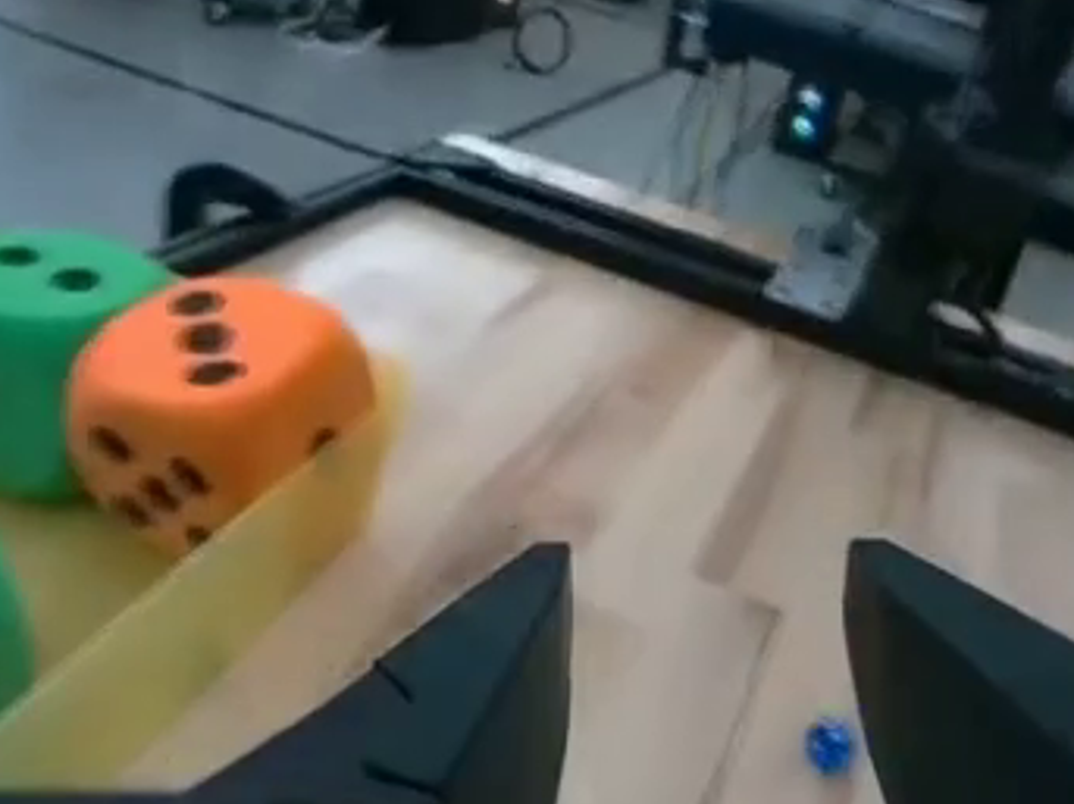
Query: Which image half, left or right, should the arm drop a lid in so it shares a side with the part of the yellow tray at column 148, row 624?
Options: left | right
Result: left
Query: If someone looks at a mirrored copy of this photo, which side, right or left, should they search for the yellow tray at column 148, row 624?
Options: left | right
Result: right
